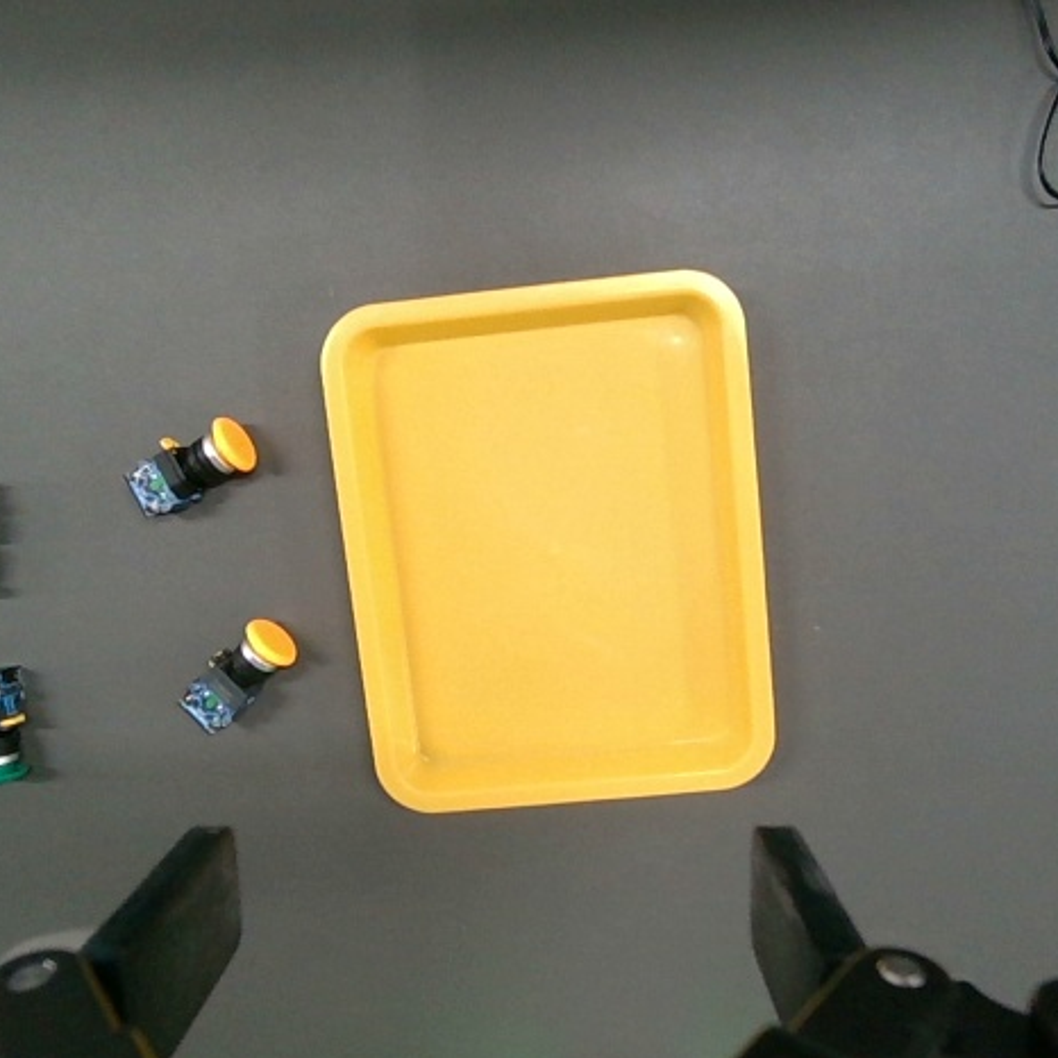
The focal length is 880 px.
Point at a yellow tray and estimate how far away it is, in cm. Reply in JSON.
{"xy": [552, 546], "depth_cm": 58.8}
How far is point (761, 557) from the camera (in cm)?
56.2
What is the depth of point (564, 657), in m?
0.598
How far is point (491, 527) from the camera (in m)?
0.589
